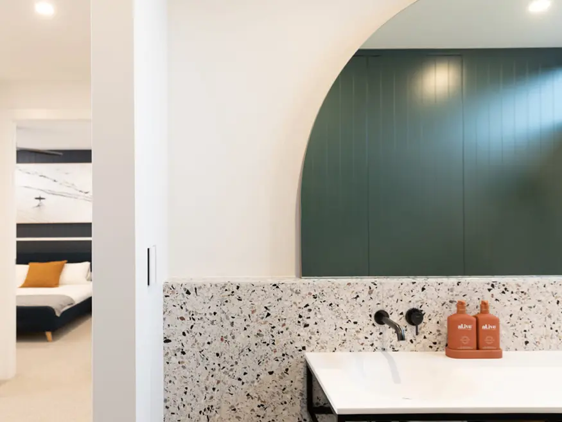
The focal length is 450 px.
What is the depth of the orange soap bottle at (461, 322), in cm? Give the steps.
Edge pixels: (462, 300), (461, 350)
Actual size ≈ 15.7 cm
Size in pixels = √((462 - 461)² + (350 - 300)²) = 50 px
Distance from the camera = focal length × actual size / size in pixels = 450 × 15.7 / 50 = 141.3 cm
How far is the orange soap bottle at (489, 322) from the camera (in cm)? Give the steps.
Edge pixels: (486, 300), (489, 350)
Actual size ≈ 15.9 cm
Size in pixels = √((489 - 486)² + (350 - 300)²) = 50 px
Distance from the camera = focal length × actual size / size in pixels = 450 × 15.9 / 50 = 143.1 cm
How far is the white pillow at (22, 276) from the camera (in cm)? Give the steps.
Edge pixels: (19, 264), (19, 287)
Actual size ≈ 30.2 cm
Size in pixels = 287 - 264 = 23 px
Distance from the camera = focal length × actual size / size in pixels = 450 × 30.2 / 23 = 590.9 cm
